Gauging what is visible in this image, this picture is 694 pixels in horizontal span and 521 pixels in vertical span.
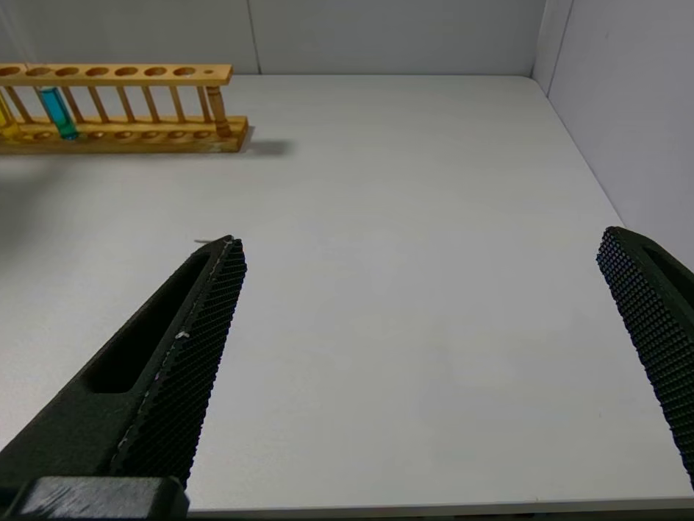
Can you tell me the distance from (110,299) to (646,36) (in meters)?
0.543

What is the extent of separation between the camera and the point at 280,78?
0.782 m

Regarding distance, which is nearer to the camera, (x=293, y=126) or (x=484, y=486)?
(x=484, y=486)

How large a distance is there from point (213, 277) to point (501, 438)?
0.805 ft

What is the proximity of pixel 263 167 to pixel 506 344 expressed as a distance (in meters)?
0.342

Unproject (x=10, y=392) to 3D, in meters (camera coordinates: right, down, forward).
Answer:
(-0.189, 0.075, 0.283)

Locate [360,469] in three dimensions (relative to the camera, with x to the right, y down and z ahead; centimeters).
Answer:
(0.8, 11.6, 26.4)

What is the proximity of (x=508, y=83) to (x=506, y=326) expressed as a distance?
550mm

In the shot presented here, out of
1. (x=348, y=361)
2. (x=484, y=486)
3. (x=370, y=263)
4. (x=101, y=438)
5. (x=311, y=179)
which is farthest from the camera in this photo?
(x=311, y=179)

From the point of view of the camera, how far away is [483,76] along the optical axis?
2.611 feet

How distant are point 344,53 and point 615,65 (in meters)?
0.405

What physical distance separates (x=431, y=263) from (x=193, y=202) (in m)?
0.245

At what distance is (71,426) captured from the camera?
0.217 feet

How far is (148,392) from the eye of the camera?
0.239 feet

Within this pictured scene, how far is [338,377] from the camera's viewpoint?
0.316m

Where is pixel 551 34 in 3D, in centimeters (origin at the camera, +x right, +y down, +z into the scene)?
(30.8, -34.1, 70.2)

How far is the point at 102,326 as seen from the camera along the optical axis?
0.338m

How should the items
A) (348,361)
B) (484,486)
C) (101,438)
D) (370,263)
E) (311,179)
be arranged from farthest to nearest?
(311,179), (370,263), (348,361), (484,486), (101,438)

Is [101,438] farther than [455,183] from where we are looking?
No

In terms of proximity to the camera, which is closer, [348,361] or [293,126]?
[348,361]

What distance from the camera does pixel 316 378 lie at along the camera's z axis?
0.314 meters

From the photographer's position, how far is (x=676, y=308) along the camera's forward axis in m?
0.089

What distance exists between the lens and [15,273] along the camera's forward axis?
14.89 inches
